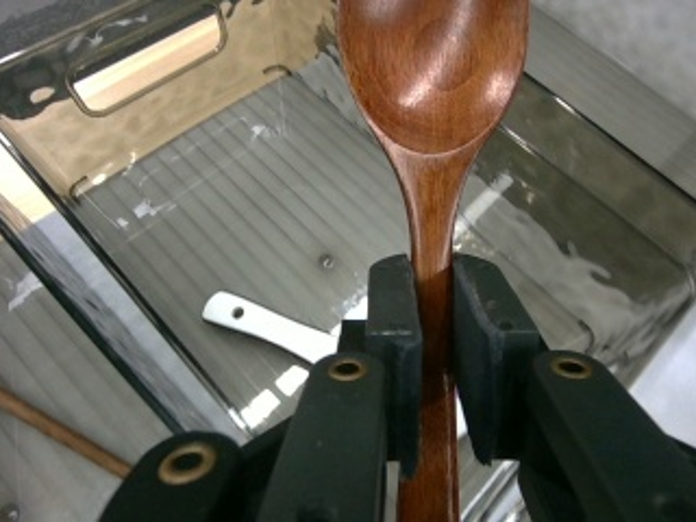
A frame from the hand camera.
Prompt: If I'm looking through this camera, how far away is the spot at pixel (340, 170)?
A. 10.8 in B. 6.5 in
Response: A

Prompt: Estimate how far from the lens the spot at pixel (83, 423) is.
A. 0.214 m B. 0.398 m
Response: A

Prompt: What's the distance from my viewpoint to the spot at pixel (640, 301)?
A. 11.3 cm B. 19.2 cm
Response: B

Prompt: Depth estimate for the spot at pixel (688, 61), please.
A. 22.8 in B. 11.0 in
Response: B

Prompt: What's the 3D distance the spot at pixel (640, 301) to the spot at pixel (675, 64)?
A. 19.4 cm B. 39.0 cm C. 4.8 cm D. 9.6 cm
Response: A

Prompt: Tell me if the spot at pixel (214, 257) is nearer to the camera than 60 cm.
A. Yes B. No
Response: A

